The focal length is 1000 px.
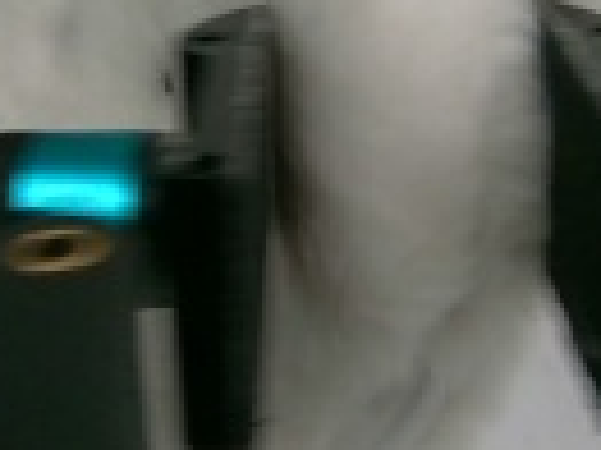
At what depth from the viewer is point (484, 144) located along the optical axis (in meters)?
0.102

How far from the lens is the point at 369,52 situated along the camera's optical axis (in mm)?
101

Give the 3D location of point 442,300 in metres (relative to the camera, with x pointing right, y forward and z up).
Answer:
(0.015, 0.108, -0.008)

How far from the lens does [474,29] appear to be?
0.102 meters

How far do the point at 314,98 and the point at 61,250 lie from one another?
40 mm

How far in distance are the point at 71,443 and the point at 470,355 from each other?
0.068 metres

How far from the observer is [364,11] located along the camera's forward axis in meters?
0.101

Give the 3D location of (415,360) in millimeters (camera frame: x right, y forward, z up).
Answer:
(13, 111, -15)

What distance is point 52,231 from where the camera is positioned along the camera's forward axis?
7.4 cm

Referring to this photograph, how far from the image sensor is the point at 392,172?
4.03 inches

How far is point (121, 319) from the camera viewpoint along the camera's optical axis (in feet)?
0.206

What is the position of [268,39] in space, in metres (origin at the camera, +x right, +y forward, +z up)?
(-0.003, 0.106, 0.020)

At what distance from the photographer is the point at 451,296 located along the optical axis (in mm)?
108

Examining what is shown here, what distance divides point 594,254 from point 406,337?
0.025 metres

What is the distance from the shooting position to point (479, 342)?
113 millimetres
